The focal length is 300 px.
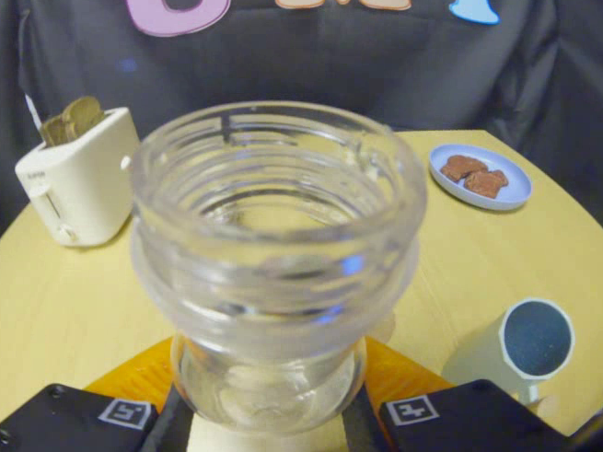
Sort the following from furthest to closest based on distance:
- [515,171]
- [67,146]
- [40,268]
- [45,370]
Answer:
[515,171] > [40,268] > [67,146] > [45,370]

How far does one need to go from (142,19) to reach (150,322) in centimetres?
71.8

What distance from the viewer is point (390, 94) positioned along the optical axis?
676mm

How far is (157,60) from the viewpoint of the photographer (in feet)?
1.786

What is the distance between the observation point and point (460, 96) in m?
0.673

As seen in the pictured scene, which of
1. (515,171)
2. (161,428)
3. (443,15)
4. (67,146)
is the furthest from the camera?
(443,15)

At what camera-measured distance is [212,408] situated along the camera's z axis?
8.6 cm

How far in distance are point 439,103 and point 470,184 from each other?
1.362 ft

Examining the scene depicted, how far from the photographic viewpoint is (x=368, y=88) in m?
0.664

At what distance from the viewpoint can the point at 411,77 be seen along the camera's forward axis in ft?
2.122

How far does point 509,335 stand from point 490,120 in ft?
2.637

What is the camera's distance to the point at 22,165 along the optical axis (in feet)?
0.825

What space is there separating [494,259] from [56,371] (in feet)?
1.702

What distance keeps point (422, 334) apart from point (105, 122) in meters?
0.486

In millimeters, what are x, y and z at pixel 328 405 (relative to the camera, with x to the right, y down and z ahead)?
(11, 73, 89)

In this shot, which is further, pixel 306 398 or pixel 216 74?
pixel 216 74

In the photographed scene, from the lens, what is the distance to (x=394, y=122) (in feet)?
2.387

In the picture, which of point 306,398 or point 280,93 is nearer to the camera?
point 306,398

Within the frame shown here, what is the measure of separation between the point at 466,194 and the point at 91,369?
527mm

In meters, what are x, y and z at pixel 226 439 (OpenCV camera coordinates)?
(-0.050, 0.184, 0.164)

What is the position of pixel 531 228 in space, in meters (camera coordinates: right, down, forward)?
(0.354, 0.009, 0.362)

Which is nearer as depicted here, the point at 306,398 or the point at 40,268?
the point at 306,398

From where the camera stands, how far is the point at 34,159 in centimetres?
26.0
